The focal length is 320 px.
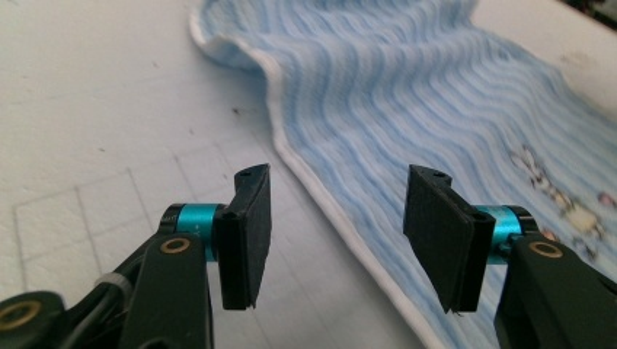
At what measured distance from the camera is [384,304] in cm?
12.4

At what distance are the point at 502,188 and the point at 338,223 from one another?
10.2 centimetres

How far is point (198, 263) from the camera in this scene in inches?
2.41

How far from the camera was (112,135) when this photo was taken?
0.146m

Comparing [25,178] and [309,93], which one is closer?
[25,178]

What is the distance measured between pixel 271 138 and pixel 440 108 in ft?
0.396

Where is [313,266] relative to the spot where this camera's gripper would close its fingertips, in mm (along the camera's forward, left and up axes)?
(14, 8, -30)

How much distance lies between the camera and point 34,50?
16.9cm

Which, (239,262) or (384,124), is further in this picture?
(384,124)

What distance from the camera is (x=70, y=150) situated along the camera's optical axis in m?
0.137

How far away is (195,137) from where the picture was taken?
6.11 inches

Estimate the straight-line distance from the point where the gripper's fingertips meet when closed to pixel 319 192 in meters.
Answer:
0.037

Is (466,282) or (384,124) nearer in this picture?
(466,282)

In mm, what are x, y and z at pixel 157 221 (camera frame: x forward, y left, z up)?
(126, 60, -19)

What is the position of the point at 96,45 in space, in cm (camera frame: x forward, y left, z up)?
(18.1, 12.3, 7.5)

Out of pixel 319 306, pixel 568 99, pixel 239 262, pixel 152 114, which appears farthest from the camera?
pixel 568 99

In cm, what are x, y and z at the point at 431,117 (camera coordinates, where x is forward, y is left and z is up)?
(20.5, -8.0, 3.7)

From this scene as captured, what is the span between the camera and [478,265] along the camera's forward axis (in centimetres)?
7.2

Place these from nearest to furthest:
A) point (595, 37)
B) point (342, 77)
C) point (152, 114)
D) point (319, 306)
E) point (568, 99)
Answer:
point (319, 306) → point (152, 114) → point (342, 77) → point (568, 99) → point (595, 37)

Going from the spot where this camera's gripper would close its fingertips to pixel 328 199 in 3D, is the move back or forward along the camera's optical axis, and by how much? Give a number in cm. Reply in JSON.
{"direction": "forward", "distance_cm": 3.6}

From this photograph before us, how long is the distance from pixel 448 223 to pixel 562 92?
264 mm

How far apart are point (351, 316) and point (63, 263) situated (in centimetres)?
10.5

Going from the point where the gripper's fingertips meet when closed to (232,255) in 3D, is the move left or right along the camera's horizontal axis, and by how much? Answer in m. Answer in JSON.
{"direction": "left", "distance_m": 0.027}

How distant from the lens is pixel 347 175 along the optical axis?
161 mm

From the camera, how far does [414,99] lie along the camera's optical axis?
0.210 meters

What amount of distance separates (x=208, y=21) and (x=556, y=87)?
0.278 m

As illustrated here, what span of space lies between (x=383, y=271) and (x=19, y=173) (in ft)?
0.503
